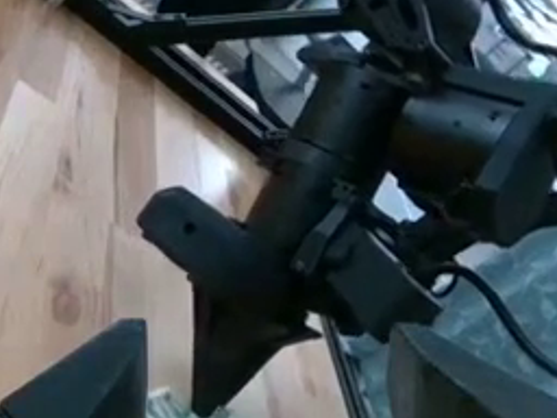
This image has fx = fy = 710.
What's the range from the camera to the spot at pixel (x=253, y=244) in centimetres?
32.1 cm
From the camera, how far is the spot at pixel (x=242, y=192) in centimetres?
69.4 cm
How much distance lies between the spot at pixel (x=377, y=260) and the spot at pixel (x=242, y=192), point to point in centimetres?
34.6 cm
How far is it from the spot at pixel (x=253, y=244) over to the spot at pixel (x=353, y=207) in centimetres?
7.5 cm
The spot at pixel (x=18, y=44) — depth in centimetres?
54.9 cm
In three-dimensional space, how far apart are the spot at pixel (x=236, y=240) and the spot at pixel (x=18, y=44) in centimetres?
33.4 cm
How far away from the viewer does the spot at pixel (x=353, y=207) sit in centimetres?
37.4 cm
I want to know how far the spot at pixel (x=377, y=260) is from the camera. In centimetres, please.
36.1 cm
